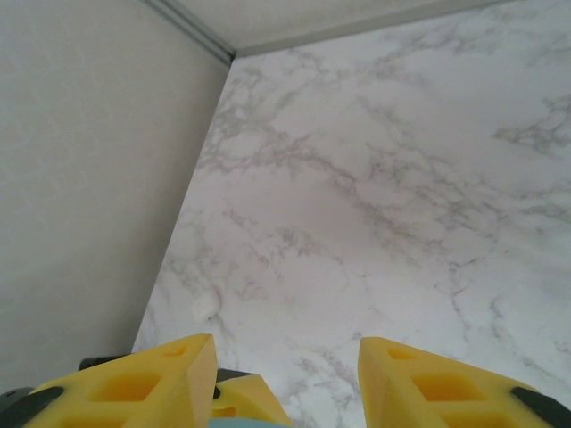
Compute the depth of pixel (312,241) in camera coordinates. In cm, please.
49.5 cm
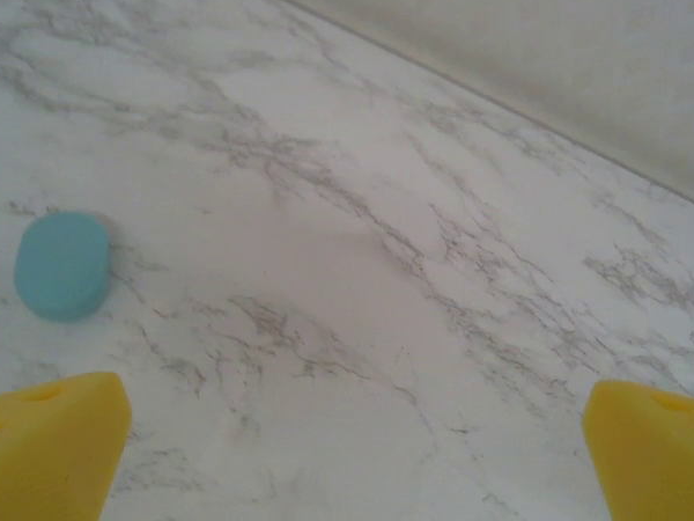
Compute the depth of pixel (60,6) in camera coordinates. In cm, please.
36.1 cm
